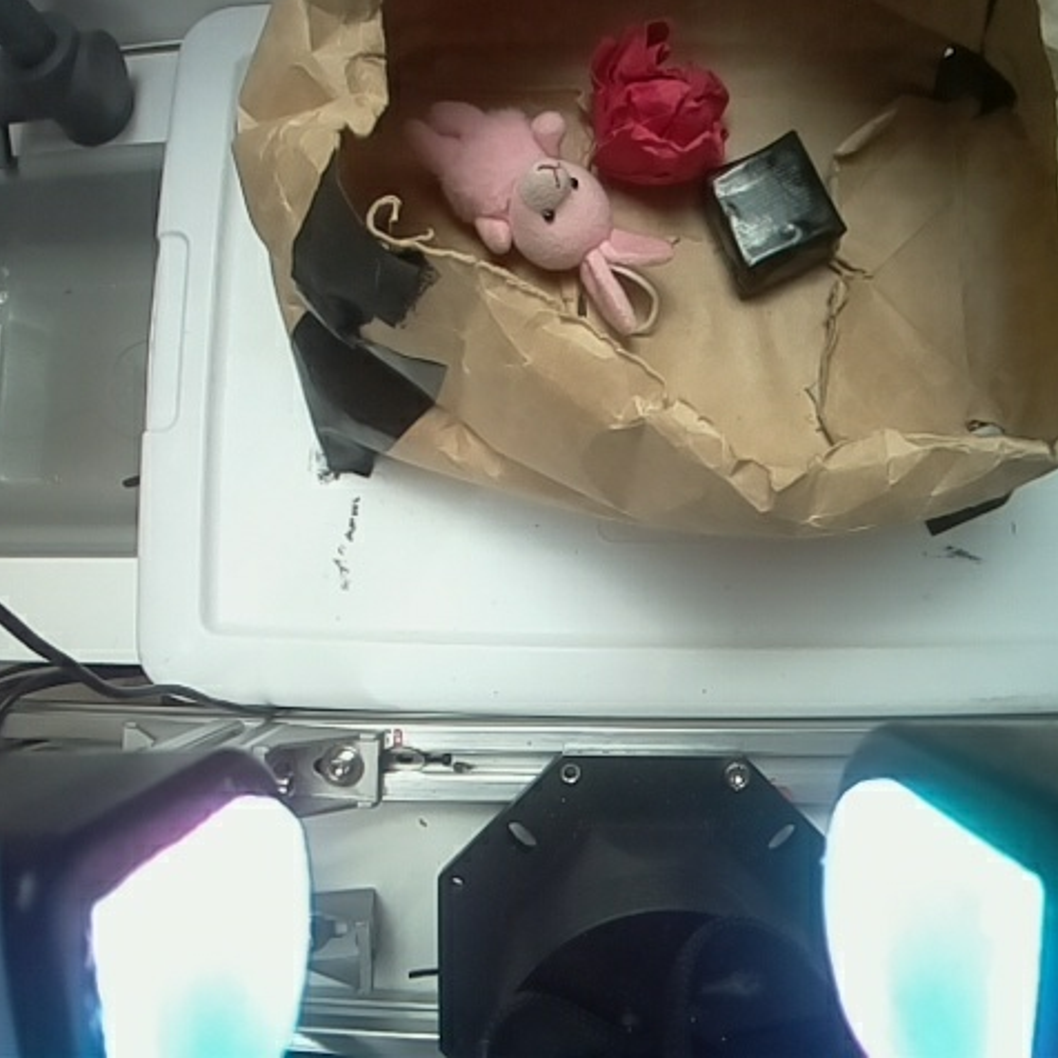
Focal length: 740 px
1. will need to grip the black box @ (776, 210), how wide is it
Approximately 4.4 centimetres
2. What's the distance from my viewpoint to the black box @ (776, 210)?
Approximately 27.0 centimetres
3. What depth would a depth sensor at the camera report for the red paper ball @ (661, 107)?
Approximately 25.5 centimetres
